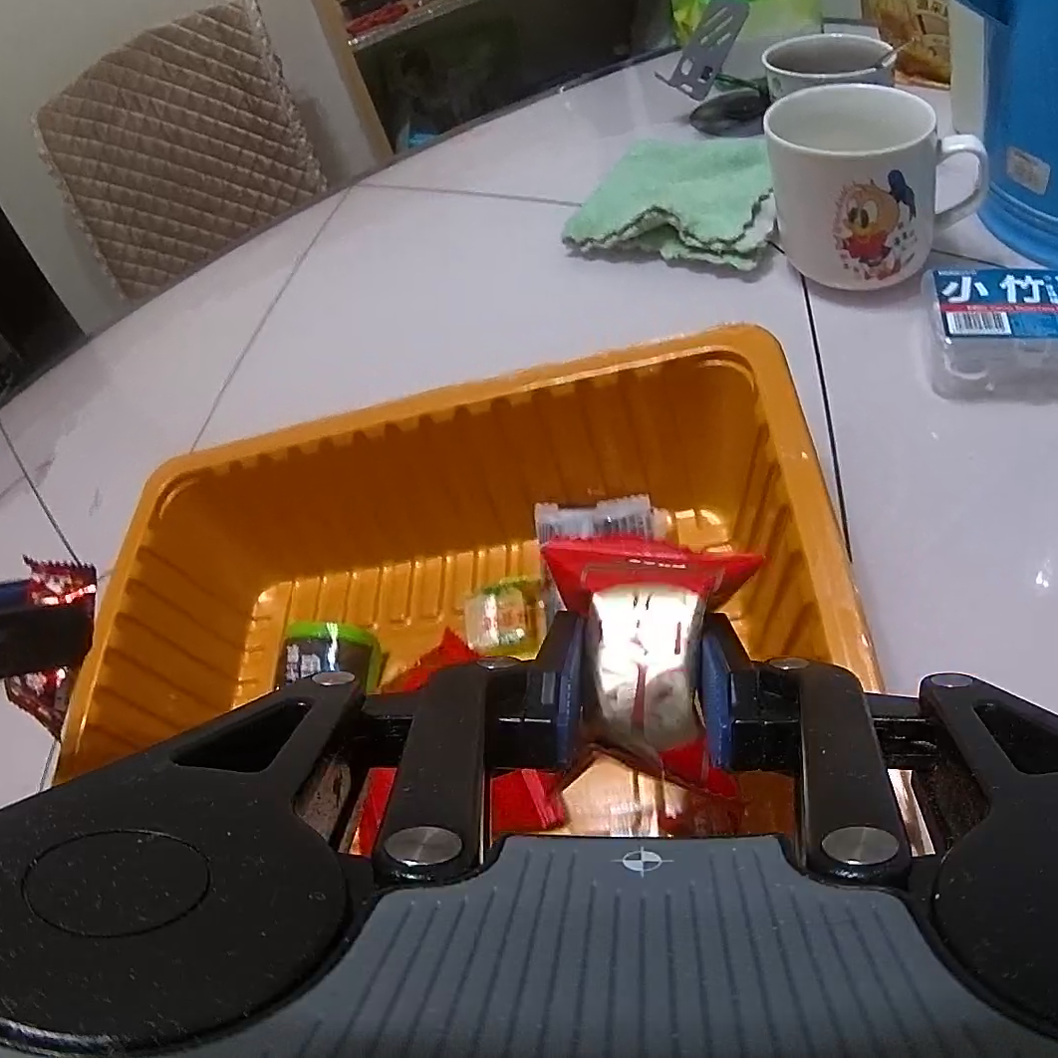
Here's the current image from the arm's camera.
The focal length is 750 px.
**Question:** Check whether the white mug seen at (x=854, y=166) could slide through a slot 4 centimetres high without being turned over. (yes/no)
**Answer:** No.

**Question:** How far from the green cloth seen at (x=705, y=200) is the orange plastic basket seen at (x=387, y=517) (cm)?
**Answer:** It comes to 24.3 centimetres.

